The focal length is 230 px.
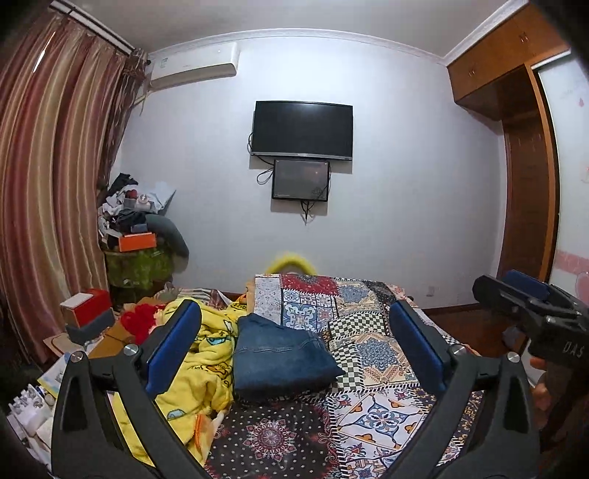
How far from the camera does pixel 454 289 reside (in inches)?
68.78

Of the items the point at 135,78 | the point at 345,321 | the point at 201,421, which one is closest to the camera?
the point at 201,421

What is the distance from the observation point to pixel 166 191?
151.5cm

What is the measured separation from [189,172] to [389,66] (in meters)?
1.882

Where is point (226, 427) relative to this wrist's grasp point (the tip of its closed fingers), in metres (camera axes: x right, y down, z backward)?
(-0.134, 0.336, -0.182)

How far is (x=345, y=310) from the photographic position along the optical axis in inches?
31.01

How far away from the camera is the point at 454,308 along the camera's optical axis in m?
1.780

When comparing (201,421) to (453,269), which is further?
(453,269)

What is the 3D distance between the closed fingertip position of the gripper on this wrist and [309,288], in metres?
0.785

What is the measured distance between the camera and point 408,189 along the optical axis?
1.579 meters

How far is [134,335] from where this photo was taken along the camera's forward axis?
0.492 metres

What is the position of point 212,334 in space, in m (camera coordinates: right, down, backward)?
(-0.229, 0.265, -0.557)

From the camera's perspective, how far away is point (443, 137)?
1.489 metres

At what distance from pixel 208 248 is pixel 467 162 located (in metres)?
2.371

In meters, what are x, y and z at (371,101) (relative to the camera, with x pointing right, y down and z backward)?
(0.596, -1.058, -1.451)

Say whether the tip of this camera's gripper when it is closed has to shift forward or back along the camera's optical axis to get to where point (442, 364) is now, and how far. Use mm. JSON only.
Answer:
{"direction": "back", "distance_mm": 68}

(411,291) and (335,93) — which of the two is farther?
(411,291)

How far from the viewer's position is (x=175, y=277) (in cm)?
169.1

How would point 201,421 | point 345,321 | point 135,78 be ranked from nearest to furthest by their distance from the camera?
point 201,421
point 345,321
point 135,78

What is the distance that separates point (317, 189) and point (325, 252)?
470mm

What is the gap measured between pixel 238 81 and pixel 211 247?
1323 millimetres

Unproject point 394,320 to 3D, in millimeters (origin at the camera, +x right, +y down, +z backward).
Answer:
(52, 43, -105)

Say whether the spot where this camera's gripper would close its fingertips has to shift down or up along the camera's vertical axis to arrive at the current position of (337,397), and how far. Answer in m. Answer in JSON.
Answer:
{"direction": "down", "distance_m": 0.311}

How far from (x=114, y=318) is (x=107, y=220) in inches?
33.82

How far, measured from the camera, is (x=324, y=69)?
140.1 centimetres

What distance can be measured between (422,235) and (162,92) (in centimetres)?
253.8
